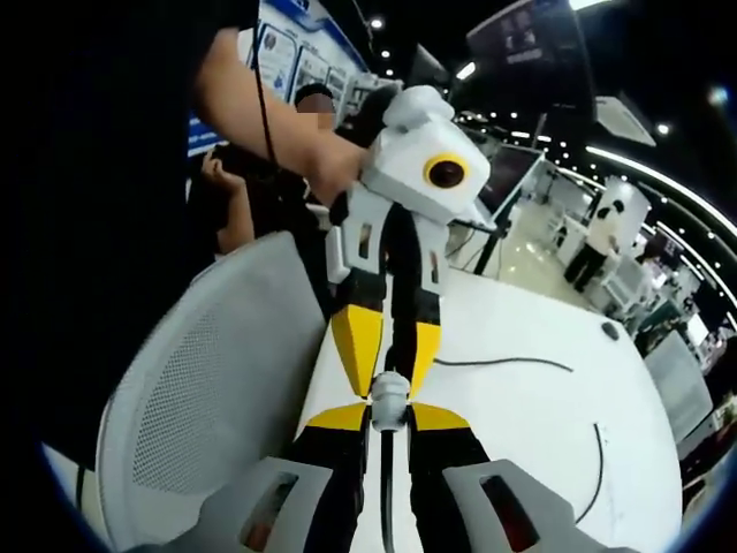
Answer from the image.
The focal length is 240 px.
camera range to the spot at pixel (552, 190)	4.290 meters
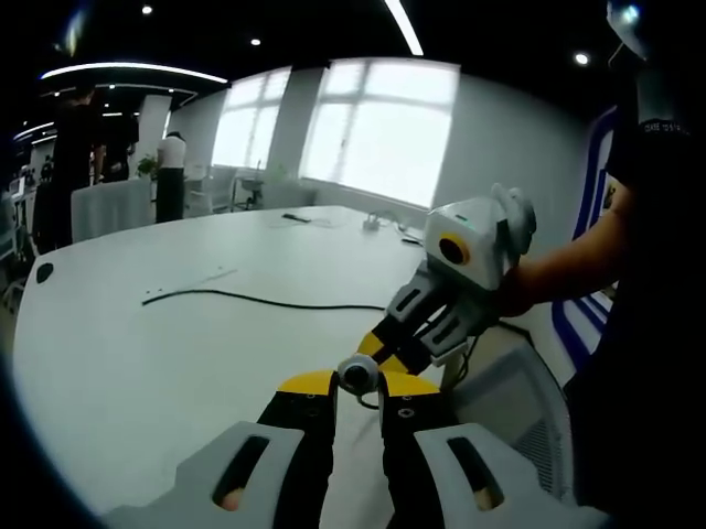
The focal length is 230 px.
camera range to the spot at pixel (536, 150)	1.597 meters
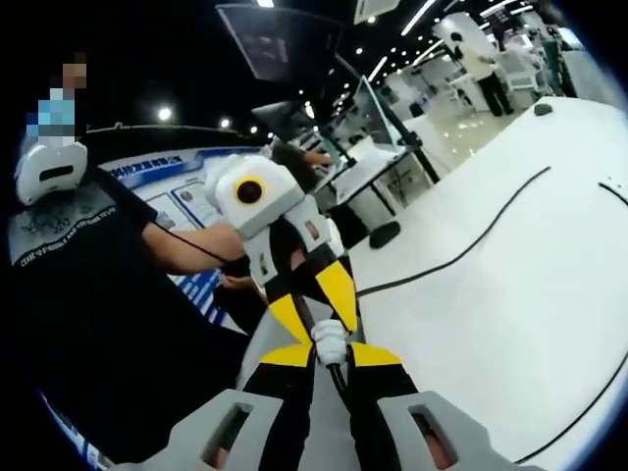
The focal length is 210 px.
camera range to the spot at pixel (406, 309)	0.327 meters
